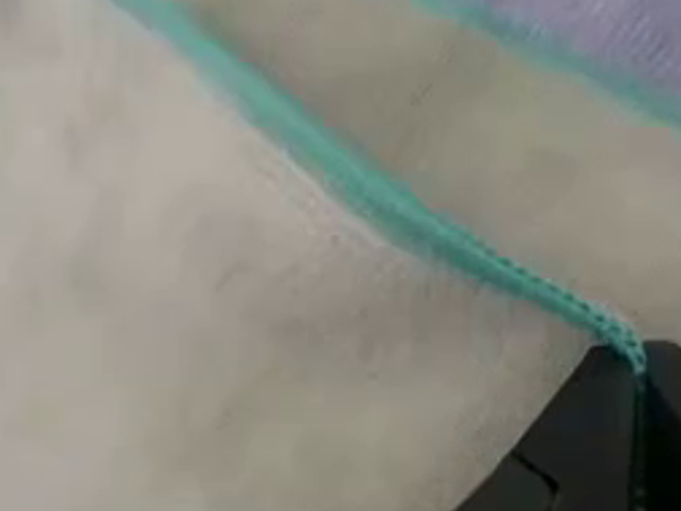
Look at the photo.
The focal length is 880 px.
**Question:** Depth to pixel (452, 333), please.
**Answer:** 14.1 cm

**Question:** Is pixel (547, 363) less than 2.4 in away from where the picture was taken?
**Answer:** No

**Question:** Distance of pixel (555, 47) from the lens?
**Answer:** 15.3 cm

